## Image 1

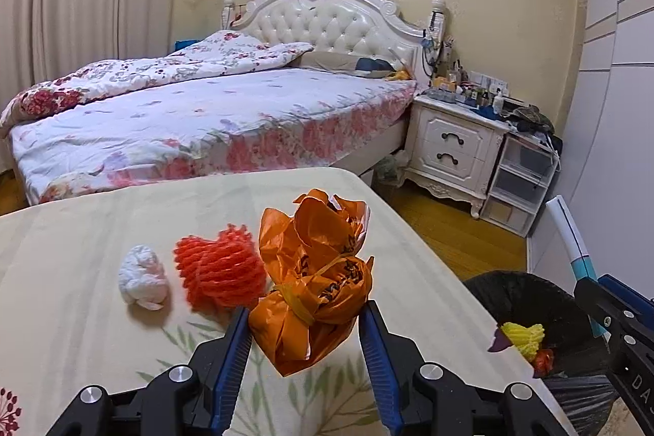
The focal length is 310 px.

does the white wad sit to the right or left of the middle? Left
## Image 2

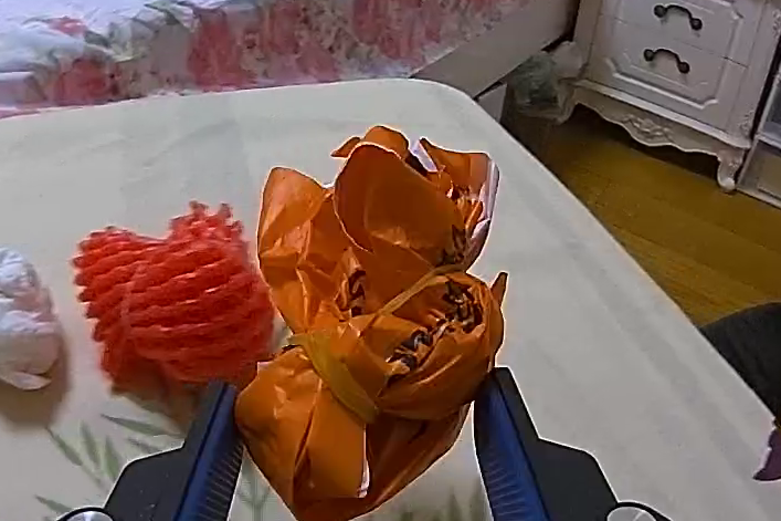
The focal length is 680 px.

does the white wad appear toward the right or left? Left
